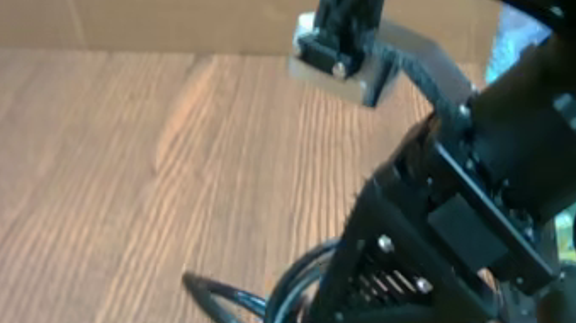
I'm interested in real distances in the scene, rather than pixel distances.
(1) I'm wondering how far the spot at column 271, row 237 is from the spot at column 376, row 128.
Solution: 21.9 centimetres.
(2) Q: distance between the spot at column 338, row 286 and the spot at column 162, row 5?
Solution: 67.6 centimetres.
(3) What's the distance to the spot at column 532, row 215 from the camera position?
Solution: 18.6 centimetres.
